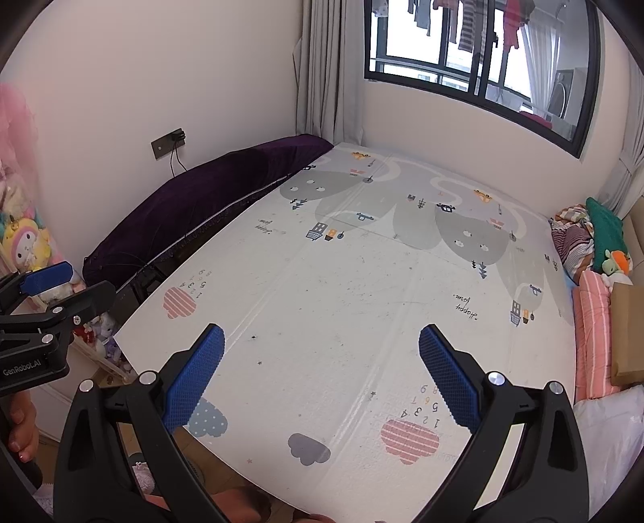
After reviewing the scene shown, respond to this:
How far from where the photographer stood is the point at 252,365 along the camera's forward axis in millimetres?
586

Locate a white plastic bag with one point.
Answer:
[604, 435]

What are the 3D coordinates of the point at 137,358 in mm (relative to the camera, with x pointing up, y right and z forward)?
(-307, -568, 558)

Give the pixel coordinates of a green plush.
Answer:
[606,233]

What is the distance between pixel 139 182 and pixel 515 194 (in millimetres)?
2055

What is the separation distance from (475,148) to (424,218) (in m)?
0.720

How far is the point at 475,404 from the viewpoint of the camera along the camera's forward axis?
6.5 centimetres

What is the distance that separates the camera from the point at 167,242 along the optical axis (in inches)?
32.28

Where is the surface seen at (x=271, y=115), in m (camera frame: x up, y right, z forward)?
(0.895, -0.314, 1.338)

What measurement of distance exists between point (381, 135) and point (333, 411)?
1.579m

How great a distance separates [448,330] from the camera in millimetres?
641

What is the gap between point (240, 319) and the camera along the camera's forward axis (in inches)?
26.68

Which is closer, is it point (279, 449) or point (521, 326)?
point (279, 449)

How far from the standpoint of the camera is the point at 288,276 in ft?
2.580

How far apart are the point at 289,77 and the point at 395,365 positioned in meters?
1.684

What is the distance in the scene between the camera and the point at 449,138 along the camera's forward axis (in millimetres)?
1242

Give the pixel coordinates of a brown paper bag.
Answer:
(628, 334)

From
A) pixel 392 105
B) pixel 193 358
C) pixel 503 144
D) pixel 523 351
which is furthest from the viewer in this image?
pixel 392 105

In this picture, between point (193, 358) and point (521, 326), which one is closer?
point (193, 358)

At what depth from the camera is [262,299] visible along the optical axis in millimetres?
726
